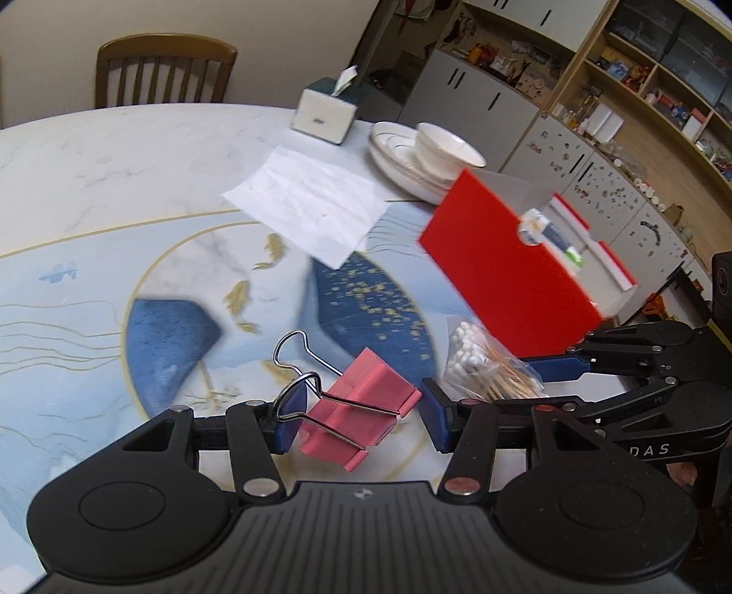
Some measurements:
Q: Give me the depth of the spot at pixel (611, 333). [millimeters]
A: about 197 mm
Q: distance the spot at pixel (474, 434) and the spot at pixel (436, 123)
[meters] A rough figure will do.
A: about 2.59 m
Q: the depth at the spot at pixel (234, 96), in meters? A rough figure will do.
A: about 1.01 m
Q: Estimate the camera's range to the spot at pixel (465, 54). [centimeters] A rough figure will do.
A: about 202 cm
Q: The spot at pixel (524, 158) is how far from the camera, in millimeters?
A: about 1805 mm
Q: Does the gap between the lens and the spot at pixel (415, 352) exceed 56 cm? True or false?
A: false
